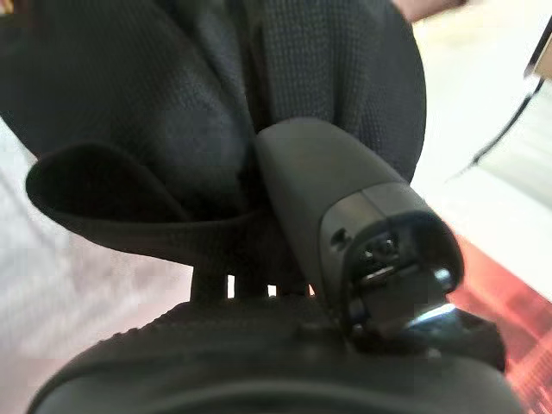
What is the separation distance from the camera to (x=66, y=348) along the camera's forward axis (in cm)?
92.4

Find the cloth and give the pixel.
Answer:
(172,129)
